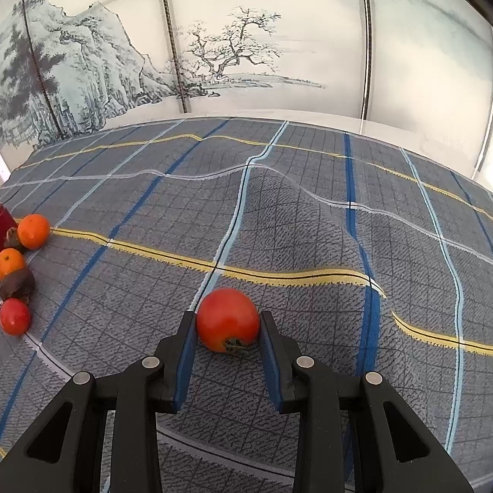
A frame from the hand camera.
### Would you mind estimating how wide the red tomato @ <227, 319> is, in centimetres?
3.0

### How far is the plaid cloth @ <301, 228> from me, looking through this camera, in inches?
5.8

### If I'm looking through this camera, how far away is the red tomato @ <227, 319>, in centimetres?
10.2

